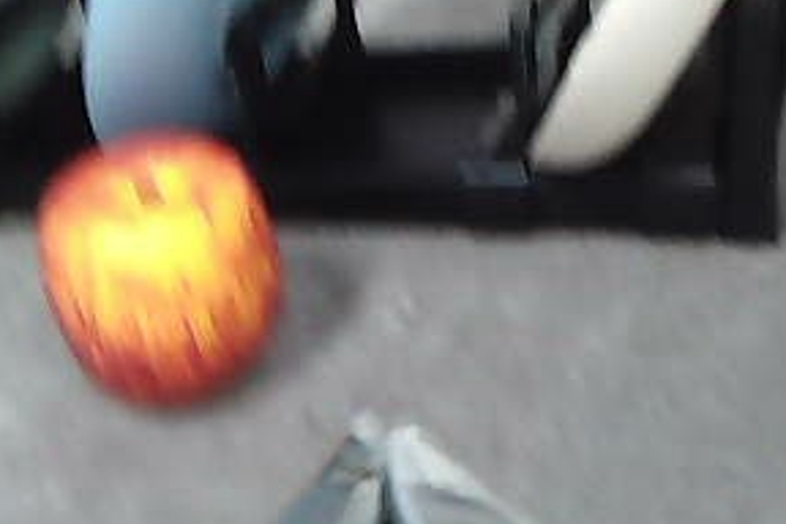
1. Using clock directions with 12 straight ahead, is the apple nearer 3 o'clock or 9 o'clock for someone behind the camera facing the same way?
9 o'clock
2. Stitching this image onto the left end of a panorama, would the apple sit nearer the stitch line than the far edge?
No
